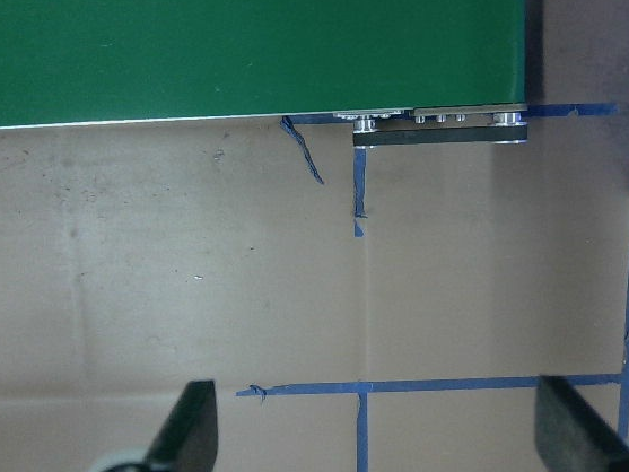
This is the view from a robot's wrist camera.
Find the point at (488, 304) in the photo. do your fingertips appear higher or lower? Lower.
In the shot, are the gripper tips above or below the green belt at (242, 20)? Below.
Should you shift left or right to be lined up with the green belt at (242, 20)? Left.
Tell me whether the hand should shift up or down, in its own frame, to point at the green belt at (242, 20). Up.
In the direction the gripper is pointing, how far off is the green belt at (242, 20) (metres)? Approximately 0.208 m.
